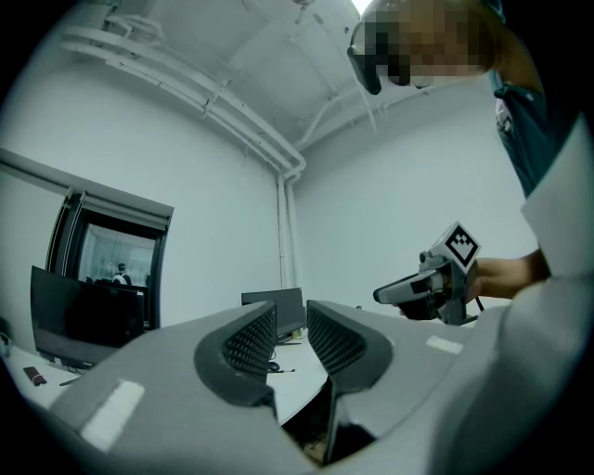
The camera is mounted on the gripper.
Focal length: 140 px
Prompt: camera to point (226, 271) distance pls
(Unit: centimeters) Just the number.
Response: 96.9

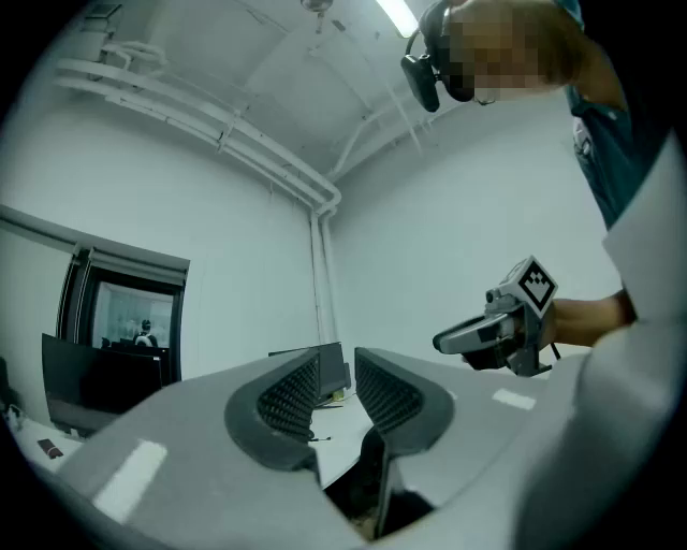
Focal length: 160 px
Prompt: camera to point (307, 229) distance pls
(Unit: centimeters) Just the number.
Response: 174.3

